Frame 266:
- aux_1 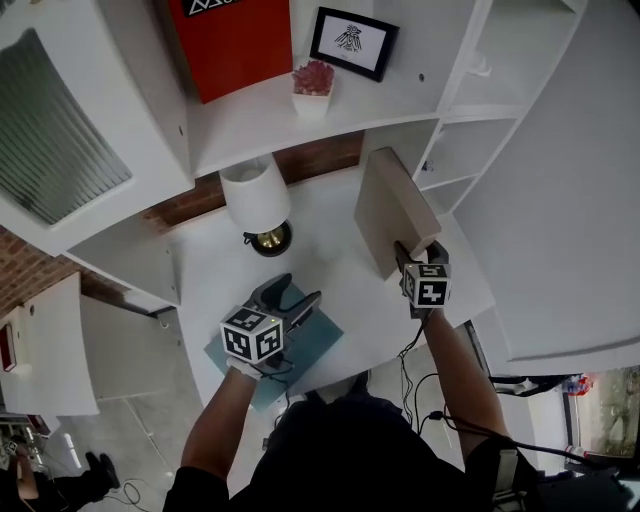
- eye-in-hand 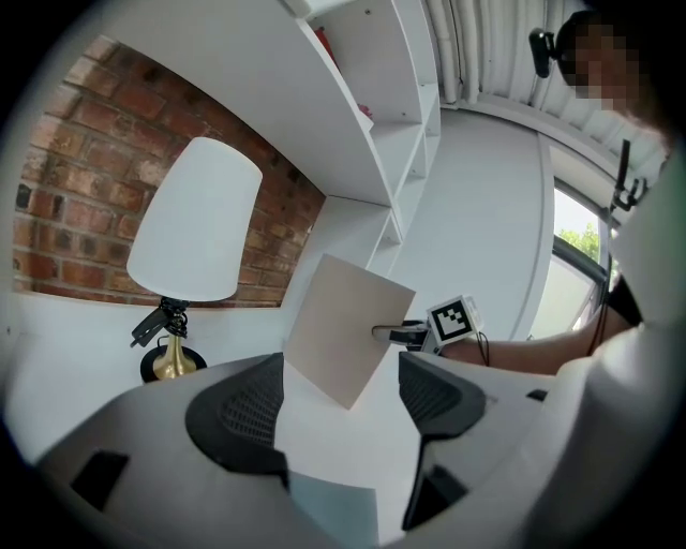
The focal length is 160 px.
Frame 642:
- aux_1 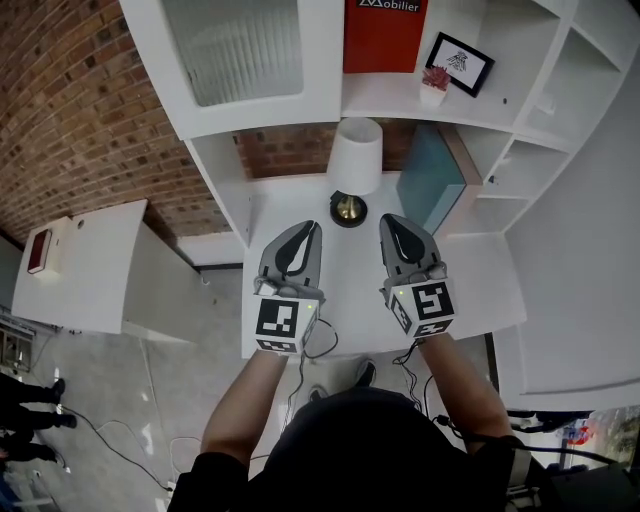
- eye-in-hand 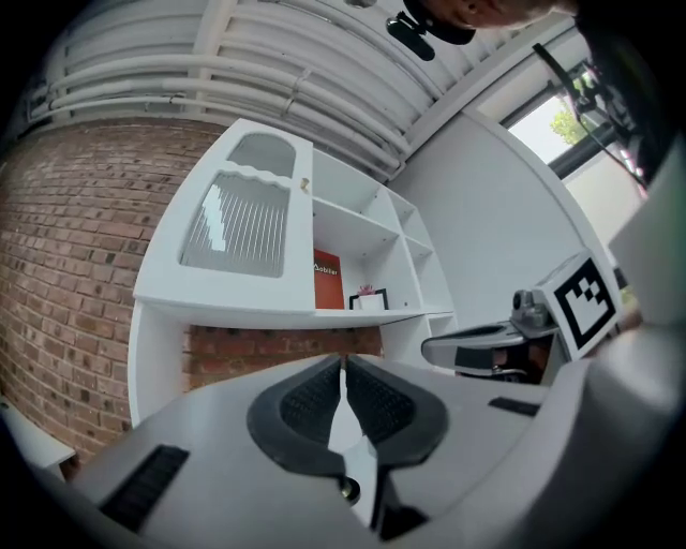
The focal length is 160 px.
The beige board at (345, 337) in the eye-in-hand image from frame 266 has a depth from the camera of 34.8cm.
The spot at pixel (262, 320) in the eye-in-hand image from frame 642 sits 30.3cm from the camera.
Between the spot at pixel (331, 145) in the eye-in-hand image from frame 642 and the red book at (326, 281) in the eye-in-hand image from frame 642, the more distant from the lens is the spot at pixel (331, 145) in the eye-in-hand image from frame 642.
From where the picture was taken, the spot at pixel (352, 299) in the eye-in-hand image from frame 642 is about 66.1cm away.
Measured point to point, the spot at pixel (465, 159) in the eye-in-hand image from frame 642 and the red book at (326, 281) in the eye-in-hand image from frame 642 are 141.2cm apart.
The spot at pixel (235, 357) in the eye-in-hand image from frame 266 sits 32.9cm from the camera.
